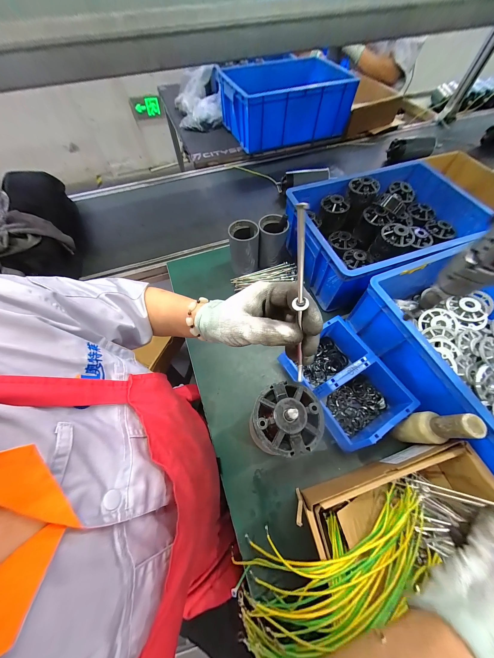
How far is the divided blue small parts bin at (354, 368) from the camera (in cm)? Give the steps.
Opposite edges: (324, 324), (396, 425)
Physical span ≈ 25.1 cm
Apparent span = √((396 - 324)² + (425 - 324)²) = 124 px
Focal length ≈ 210 px
Distance = focal length · physical span / apparent span = 210 · 25.1 / 124 = 42.5 cm
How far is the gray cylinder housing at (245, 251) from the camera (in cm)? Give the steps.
Opposite edges: (242, 219), (247, 274)
Physical span ≈ 14.9 cm
Apparent span = √((247 - 242)² + (274 - 219)²) = 55 px
Distance = focal length · physical span / apparent span = 210 · 14.9 / 55 = 56.9 cm
